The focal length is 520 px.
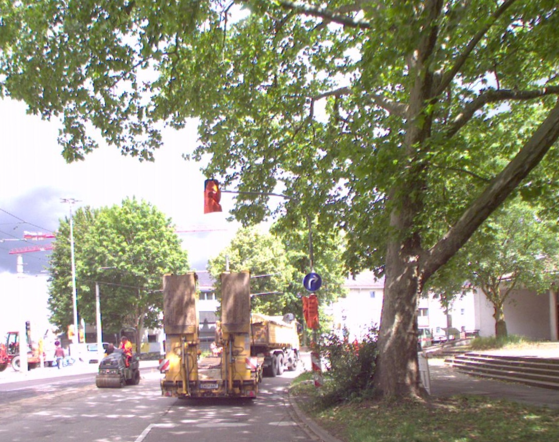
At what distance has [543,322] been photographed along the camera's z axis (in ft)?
128

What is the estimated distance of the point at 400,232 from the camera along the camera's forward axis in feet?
35.1

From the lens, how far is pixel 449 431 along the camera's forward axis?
7298 mm

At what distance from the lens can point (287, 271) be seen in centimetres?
5802

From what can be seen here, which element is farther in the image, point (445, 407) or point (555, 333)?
point (555, 333)

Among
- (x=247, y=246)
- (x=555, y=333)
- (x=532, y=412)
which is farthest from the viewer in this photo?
(x=247, y=246)

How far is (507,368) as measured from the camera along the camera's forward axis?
59.3 feet

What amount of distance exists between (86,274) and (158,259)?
697 centimetres

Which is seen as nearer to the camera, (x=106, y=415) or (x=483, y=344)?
(x=106, y=415)

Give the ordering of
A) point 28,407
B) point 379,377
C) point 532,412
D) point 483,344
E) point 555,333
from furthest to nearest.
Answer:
point 555,333
point 483,344
point 28,407
point 379,377
point 532,412

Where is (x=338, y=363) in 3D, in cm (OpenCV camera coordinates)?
(119, 291, 1080)

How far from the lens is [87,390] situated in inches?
662

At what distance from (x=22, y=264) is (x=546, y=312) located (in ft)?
115

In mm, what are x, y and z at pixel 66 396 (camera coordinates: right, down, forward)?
(-6839, 5382, 15174)

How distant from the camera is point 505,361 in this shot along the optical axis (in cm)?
1918

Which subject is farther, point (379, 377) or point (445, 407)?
point (379, 377)

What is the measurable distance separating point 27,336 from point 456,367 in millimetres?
22159

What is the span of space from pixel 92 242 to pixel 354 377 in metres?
37.9

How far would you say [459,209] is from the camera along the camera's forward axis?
1132cm

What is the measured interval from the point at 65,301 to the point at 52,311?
624 centimetres

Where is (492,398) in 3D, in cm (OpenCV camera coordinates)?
(468, 392, 1190)

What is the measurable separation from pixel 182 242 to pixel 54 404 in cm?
3493

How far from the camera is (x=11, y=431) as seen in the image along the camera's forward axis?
8646mm
